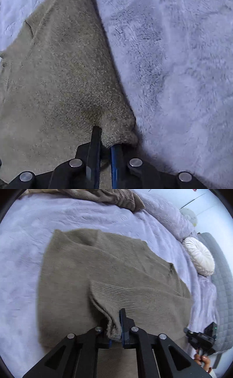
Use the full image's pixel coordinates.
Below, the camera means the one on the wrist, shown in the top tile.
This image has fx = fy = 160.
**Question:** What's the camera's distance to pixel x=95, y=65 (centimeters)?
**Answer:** About 11.0 centimeters.

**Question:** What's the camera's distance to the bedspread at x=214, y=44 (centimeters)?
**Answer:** About 6.8 centimeters.

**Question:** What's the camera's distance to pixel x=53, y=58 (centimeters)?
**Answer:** About 13.1 centimeters.

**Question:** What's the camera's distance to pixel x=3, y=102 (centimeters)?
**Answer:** About 22.6 centimeters.

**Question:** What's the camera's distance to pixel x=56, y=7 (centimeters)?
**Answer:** About 13.4 centimeters.

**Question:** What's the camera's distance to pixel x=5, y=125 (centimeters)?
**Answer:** About 21.5 centimeters.

